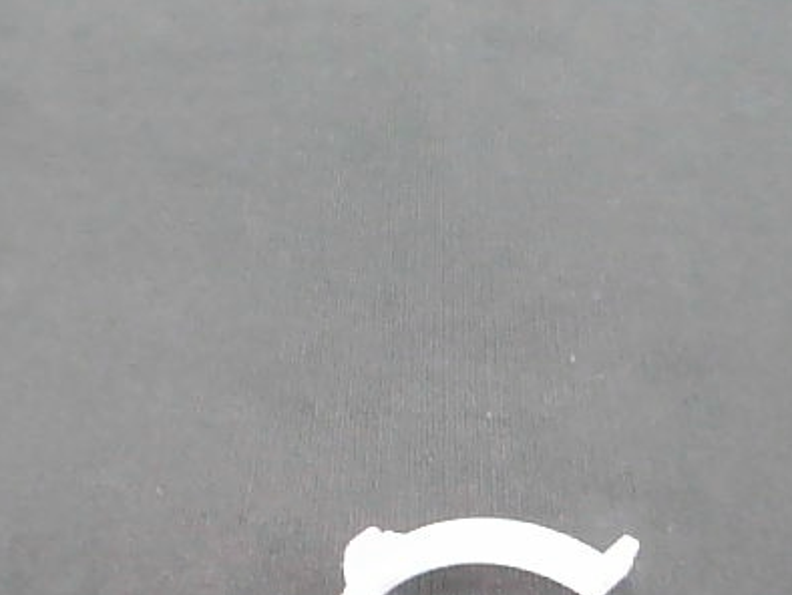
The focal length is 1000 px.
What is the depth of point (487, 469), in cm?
41.6
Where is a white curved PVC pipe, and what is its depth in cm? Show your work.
Position in the image: (378, 559)
Opposite edges: (344, 577), (638, 550)
Span in pixels = sqrt((638 - 344)^2 + (577 - 550)^2) = 295 px
Real span ≈ 11.4 cm
Depth = focal length * real span / span in pixels = 1000 * 11.4 / 295 = 38.6 cm
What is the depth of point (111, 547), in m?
0.395
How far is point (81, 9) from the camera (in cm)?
71.3
